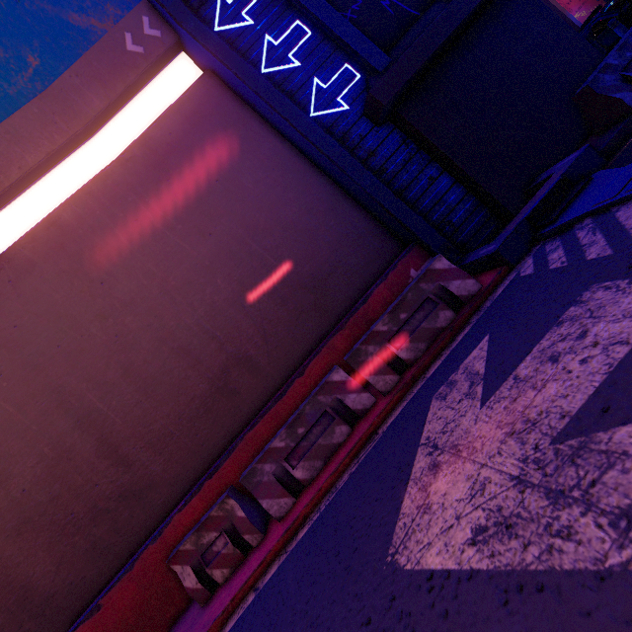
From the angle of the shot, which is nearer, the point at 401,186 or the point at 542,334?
the point at 542,334

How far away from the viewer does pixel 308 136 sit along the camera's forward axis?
22.0 ft

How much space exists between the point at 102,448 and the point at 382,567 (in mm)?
6101

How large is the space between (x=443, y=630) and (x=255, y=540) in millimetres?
3905

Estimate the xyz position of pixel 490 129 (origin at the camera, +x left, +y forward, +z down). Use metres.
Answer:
(-3.64, 6.59, -3.88)

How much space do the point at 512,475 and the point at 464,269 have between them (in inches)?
186

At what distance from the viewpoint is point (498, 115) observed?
661cm

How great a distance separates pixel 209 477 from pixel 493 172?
8346 millimetres

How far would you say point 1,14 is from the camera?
6.00 metres

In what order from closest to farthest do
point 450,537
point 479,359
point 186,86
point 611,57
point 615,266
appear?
point 450,537, point 615,266, point 479,359, point 611,57, point 186,86

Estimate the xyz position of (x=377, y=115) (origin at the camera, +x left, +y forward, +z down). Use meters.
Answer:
(-1.29, 6.61, -4.21)

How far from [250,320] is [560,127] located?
7.74m

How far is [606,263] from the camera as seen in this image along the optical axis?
10.7 feet

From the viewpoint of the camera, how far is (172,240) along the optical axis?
23.5ft

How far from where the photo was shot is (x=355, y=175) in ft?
21.9

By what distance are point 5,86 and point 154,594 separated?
33.2 feet

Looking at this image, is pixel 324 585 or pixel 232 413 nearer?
pixel 324 585

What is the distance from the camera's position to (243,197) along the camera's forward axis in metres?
7.35

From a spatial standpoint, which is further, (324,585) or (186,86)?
(186,86)

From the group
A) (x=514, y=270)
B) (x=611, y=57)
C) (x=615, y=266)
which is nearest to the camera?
(x=615, y=266)

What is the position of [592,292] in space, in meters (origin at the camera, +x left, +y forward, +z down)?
(-2.71, 3.10, -0.23)

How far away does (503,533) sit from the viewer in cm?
205

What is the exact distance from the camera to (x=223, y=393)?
22.4 feet
